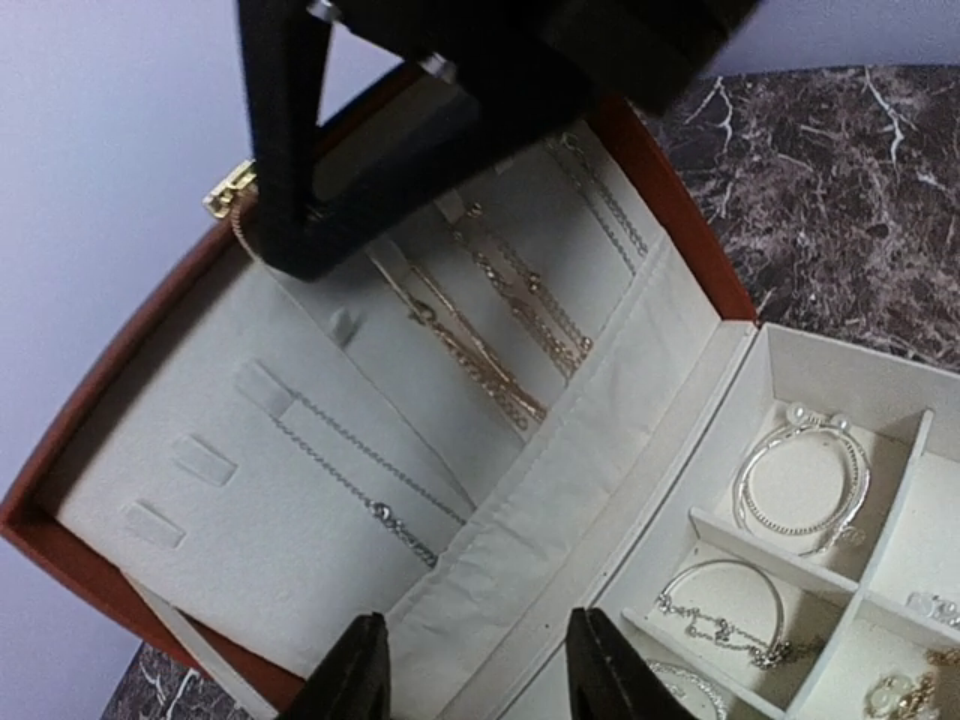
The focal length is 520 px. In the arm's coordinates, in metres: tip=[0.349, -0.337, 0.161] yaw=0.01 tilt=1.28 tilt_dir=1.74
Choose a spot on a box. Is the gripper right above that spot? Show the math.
Box: at (221, 479)
Going straight down, the gripper lands at: (639, 705)
Gap right in the image ≈ -0.067 m
Gap up in the image ≈ 0.042 m
Image right, in the arm's axes = (cos(yaw), sin(yaw)) = (cos(0.01), sin(0.01)) = (1.000, 0.010)
Image up, in the arm's axes = (-sin(yaw), cos(yaw)) = (-0.010, 1.000)
Move = gap right × image right + gap up × image up = -0.067 × (1.000, 0.010) + 0.042 × (-0.010, 1.000) = (-0.067, 0.041) m
New position = tip + move = (0.349, -0.337) + (-0.067, 0.041) = (0.282, -0.296) m
Distance to move = √((-0.067)² + 0.041²) = 0.079 m
Lined up (within 0.02 m)? 0.079 ≥ 0.02, so no
